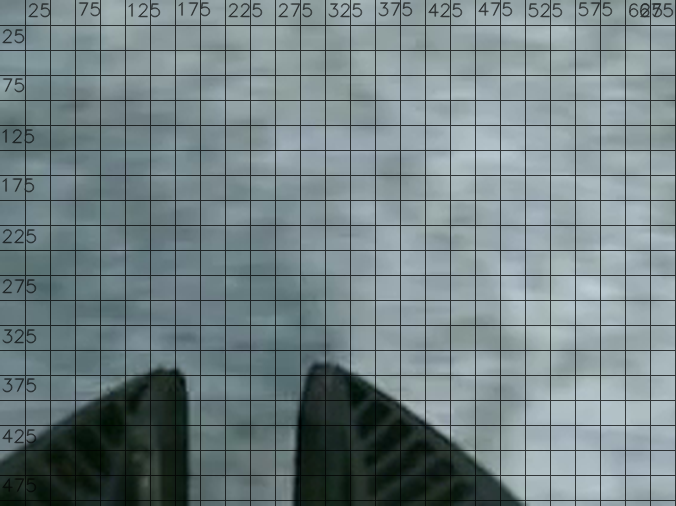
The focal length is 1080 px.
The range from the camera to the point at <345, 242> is 0.132m.
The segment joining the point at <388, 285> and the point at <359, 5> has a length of 0.034m.
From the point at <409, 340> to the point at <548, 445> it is 0.021m.
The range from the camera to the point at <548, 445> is 0.133m.
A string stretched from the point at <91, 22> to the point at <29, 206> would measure 0.024m.
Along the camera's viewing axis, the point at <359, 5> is 0.132m out.
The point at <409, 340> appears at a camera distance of 0.133m.
